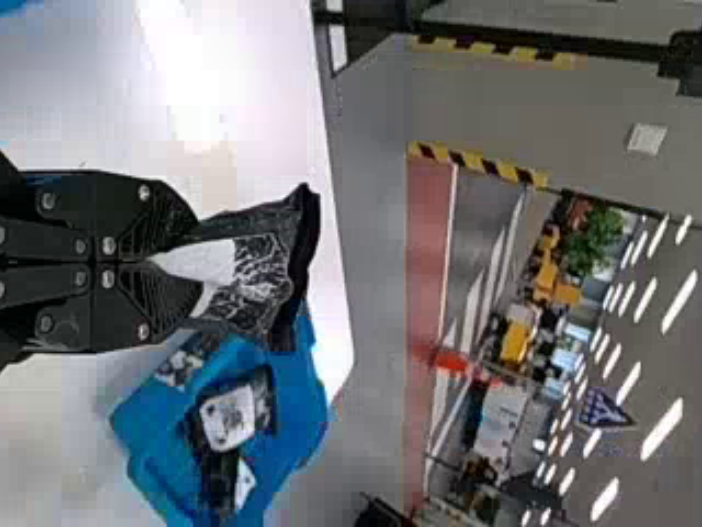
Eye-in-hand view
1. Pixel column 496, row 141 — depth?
2.44 m
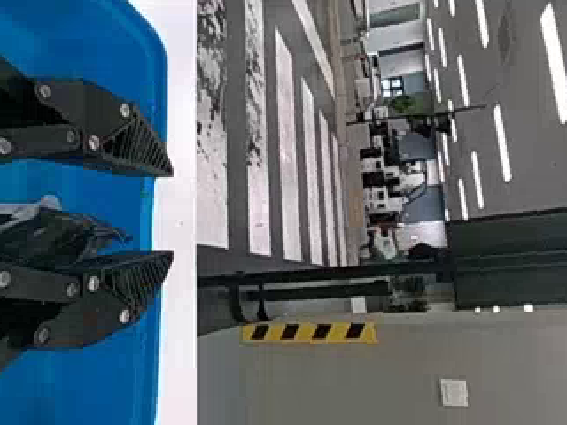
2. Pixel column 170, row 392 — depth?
0.41 m
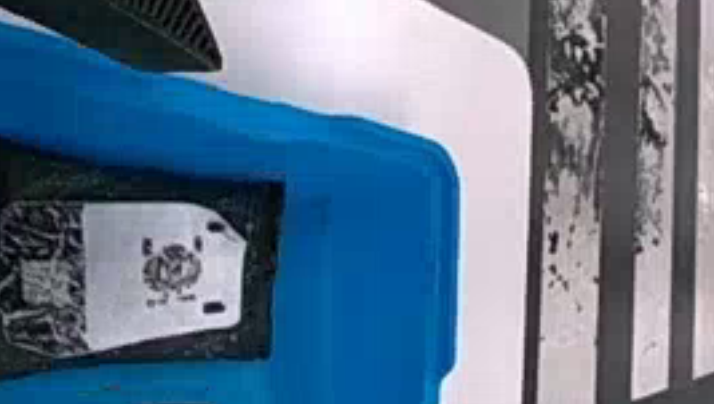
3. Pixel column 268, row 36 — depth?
0.32 m
